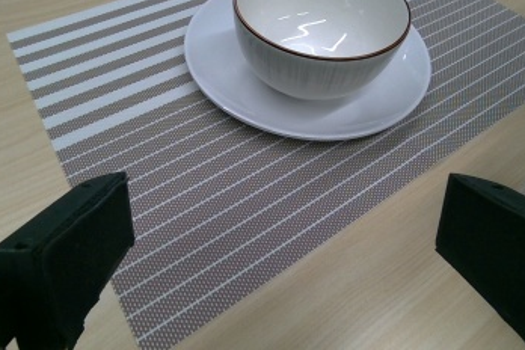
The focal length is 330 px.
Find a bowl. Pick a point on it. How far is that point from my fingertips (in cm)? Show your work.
Where the fingertips would meet: pixel (282, 190), depth: about 11.4 cm
Bowl: pixel (310, 56), depth: about 18.4 cm
Ahead = object depth - fingertip depth = 18.4 - 11.4 = 7.0 cm
Right of the fingertips: about 2.1 cm
Down from the fingertips: about -7.1 cm
Distance = sqrt(ahead^2 + right^2 + down^2) = sqrt(7.0^2 + 2.1^2 + (-7.1)^2) = 10.2 cm
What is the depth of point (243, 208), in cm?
21.1
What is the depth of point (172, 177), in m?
0.220
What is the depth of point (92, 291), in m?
0.073
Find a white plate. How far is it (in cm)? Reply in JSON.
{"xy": [349, 118], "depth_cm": 24.4}
